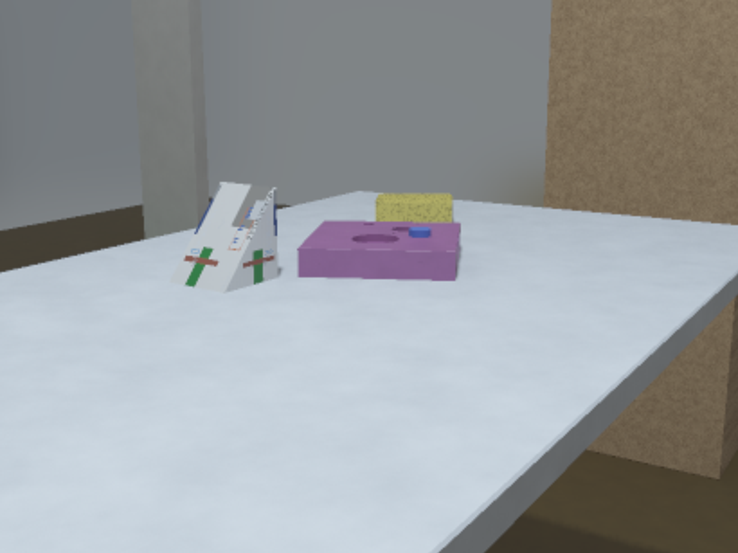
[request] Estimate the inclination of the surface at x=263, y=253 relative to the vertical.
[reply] 0 degrees
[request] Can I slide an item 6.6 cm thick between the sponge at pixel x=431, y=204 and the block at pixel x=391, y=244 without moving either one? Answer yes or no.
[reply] yes
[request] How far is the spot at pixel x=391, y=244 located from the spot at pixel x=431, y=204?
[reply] 26.8 cm
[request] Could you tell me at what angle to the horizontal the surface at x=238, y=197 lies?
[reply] 50 degrees
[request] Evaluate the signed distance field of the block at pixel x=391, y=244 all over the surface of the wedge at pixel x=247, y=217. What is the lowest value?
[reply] 2.1 cm
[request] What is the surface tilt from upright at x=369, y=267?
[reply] 0 degrees
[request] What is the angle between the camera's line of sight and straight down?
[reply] 76 degrees
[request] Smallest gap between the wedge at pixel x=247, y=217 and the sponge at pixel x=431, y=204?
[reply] 29.7 cm
